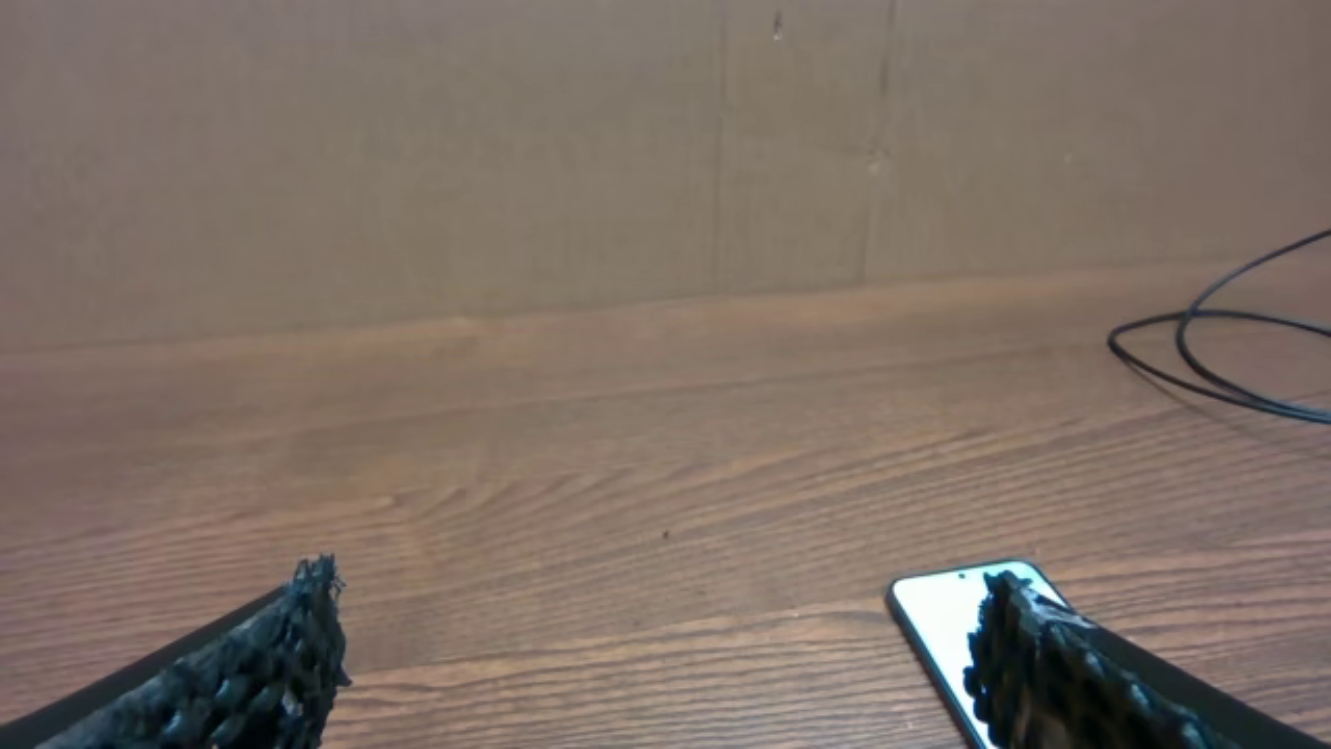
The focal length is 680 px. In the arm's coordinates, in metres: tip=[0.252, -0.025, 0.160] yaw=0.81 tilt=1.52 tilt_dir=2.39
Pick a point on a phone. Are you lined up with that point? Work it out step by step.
Phone: at (947, 612)
Where the gripper would land if lowered straight down: below the image
Gap right in the image: about 0.126 m
Gap up in the image: about 0.146 m
Image right, in the arm's axes = (cos(yaw), sin(yaw)) = (cos(0.81), sin(0.81)) = (0.689, 0.724)
Image up, in the arm's axes = (-sin(yaw), cos(yaw)) = (-0.724, 0.689)
Move = gap right * image right + gap up * image up = 0.126 * (0.689, 0.724) + 0.146 * (-0.724, 0.689) = (-0.019, 0.192) m
New position = tip + move = (0.252, -0.025) + (-0.019, 0.192) = (0.233, 0.167) m
Distance to move = sqrt((-0.019)^2 + 0.192^2) = 0.193 m
Lined up (within 0.02 m)? 0.193 >= 0.02, so no
